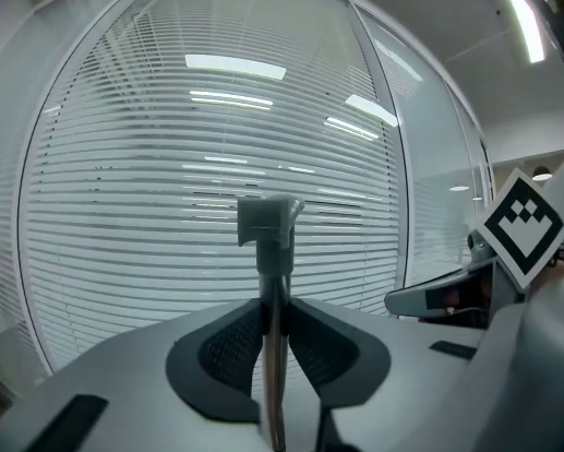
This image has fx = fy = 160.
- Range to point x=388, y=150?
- 40.2 cm
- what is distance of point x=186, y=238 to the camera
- 25.0 cm
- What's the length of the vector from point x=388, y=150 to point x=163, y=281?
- 62.1 cm
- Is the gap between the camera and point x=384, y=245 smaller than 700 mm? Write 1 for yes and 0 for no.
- 1
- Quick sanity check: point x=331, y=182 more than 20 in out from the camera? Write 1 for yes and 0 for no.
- 0
